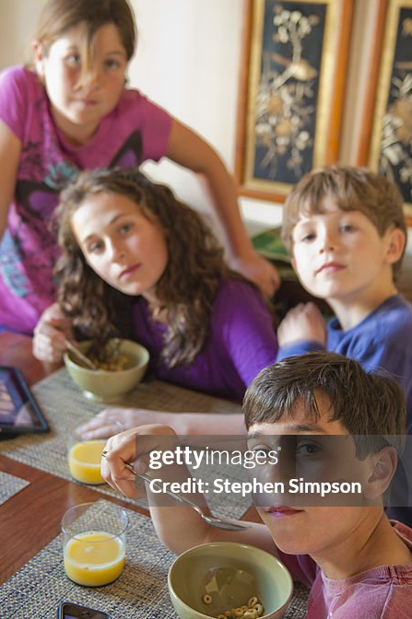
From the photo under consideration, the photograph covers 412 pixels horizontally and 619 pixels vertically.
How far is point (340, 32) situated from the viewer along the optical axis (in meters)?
2.46

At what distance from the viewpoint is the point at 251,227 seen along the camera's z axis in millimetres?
2684

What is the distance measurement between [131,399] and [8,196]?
59cm

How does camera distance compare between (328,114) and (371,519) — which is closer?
(371,519)

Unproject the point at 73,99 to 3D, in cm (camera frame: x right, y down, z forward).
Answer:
(-30, -47, 180)

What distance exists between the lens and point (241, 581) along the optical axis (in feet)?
3.61

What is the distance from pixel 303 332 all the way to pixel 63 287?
56 cm

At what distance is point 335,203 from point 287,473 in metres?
0.73

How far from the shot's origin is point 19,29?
3.10m

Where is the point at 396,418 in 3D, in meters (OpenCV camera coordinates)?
(0.24, 0.14, 1.02)

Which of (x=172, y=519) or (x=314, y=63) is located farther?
(x=314, y=63)

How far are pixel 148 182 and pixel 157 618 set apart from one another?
37.7 inches

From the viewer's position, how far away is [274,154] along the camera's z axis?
2.69 meters

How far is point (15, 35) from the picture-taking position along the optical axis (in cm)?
312

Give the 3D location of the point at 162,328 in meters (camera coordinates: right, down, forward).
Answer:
(-0.10, 0.04, 1.78)

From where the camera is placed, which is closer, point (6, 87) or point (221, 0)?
point (6, 87)

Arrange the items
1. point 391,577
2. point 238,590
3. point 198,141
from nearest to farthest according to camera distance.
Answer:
point 391,577
point 238,590
point 198,141

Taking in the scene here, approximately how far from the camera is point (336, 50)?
8.13 ft

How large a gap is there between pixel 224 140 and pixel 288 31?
1.45 feet

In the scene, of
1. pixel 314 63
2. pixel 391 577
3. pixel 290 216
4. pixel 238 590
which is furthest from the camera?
pixel 314 63

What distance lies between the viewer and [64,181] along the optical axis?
1.92 m

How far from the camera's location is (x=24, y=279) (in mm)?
2013

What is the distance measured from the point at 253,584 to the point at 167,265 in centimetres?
79
